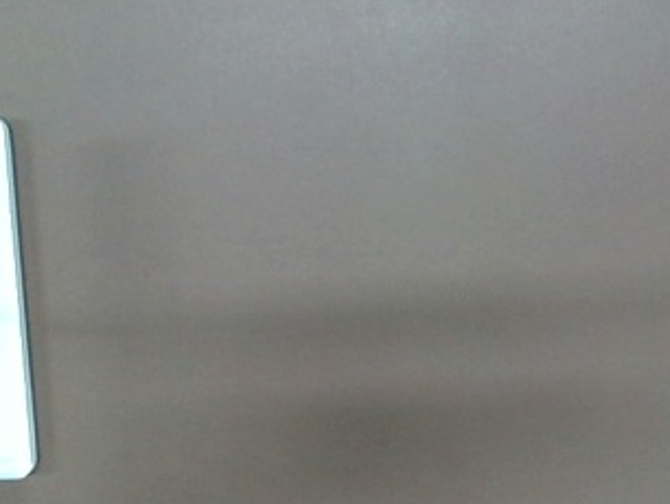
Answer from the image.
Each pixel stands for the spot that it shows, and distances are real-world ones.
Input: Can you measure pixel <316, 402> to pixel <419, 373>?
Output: 7 cm
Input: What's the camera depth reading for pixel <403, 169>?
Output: 54 cm
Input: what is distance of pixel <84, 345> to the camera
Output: 58 cm
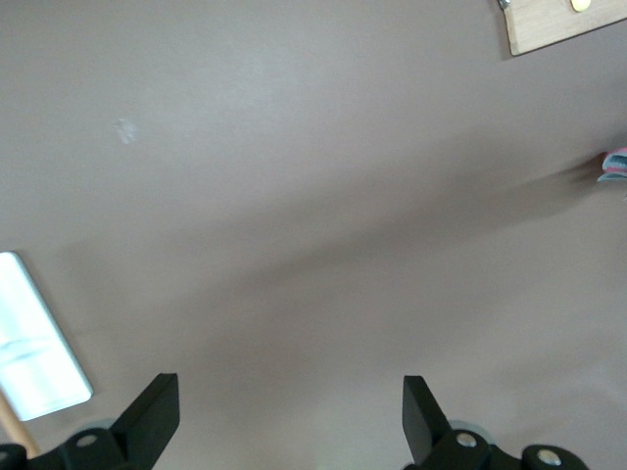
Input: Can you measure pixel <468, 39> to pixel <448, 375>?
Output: 50 cm
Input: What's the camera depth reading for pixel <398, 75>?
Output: 50 cm
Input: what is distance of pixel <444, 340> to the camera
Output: 60 cm
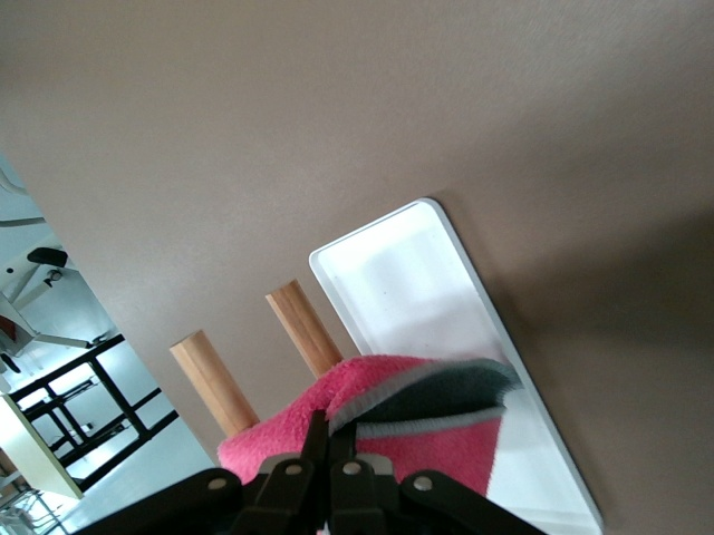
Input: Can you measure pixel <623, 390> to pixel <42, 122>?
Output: 54 cm
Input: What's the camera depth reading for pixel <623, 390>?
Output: 22 cm
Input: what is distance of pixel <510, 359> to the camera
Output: 25 cm
